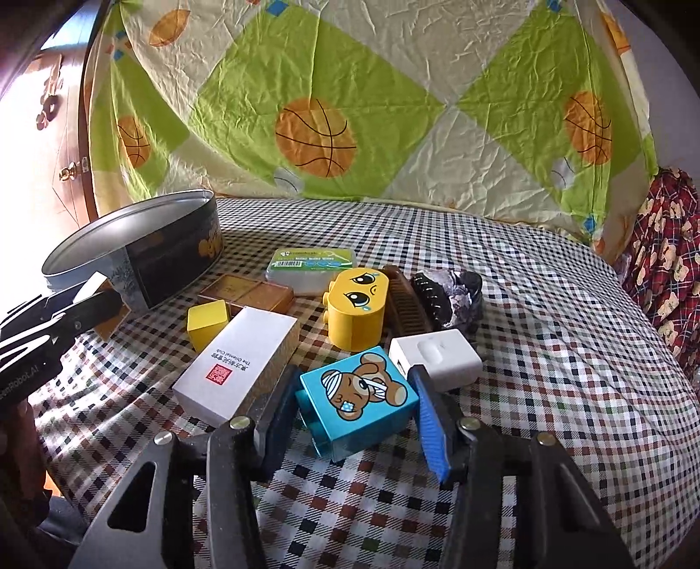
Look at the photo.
(1) Could you work out the distance between the point at (x=191, y=107) and the point at (x=437, y=118)? Use millimeters.
Solution: 510
(2) how far away is the point at (x=191, y=107) from the camera in this shot
Use millimeters.
Solution: 388
(3) Camera distance of the point at (x=337, y=223)? Use millimeters.
Solution: 393
(4) Which is nearer to us in this shot, the point at (x=437, y=118) or the point at (x=269, y=520)?
Solution: point at (x=269, y=520)
(5) Camera distance of the point at (x=442, y=163)? Use millimeters.
Solution: 417
(6) Let me know the depth of the point at (x=382, y=387). Use millimeters.
Solution: 101
